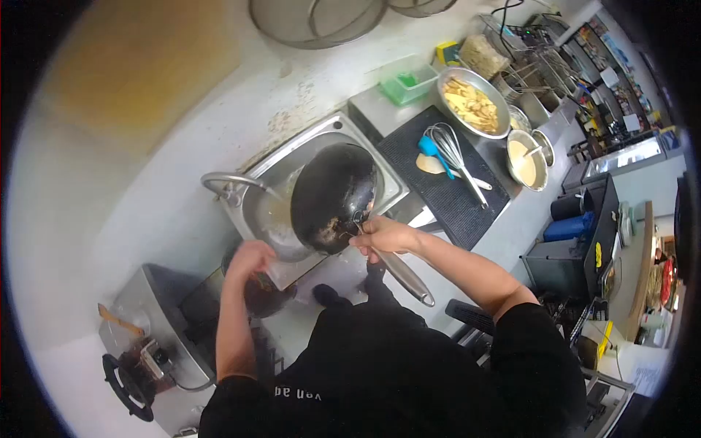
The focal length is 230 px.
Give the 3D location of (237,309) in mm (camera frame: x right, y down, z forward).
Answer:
(-221, 159, 384)

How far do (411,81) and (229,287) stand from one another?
0.83 m

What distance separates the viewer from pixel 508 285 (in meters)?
0.28

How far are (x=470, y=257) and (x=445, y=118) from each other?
54.9 cm

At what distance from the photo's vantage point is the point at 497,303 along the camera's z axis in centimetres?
28.2

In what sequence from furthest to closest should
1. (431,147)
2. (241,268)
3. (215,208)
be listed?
(215,208)
(431,147)
(241,268)

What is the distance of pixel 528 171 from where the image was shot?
60.6 cm

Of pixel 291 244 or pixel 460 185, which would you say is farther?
pixel 291 244

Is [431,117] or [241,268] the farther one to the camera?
[431,117]

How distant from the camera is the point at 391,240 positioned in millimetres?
373

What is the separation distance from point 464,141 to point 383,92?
1.031 feet

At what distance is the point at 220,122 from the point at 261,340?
1100mm

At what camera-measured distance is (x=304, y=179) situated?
0.51m

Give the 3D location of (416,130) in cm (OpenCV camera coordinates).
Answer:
(20.7, -30.2, 62.3)

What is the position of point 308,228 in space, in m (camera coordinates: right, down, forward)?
(-0.094, -0.002, 0.501)

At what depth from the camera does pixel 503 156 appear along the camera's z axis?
66.4 centimetres

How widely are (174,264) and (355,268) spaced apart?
3.336 feet

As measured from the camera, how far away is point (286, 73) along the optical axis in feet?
1.22

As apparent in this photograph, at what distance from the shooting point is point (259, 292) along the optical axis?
1.04m

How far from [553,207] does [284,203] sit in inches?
95.04

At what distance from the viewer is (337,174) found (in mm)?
445

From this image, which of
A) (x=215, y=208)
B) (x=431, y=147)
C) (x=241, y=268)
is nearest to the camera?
(x=241, y=268)
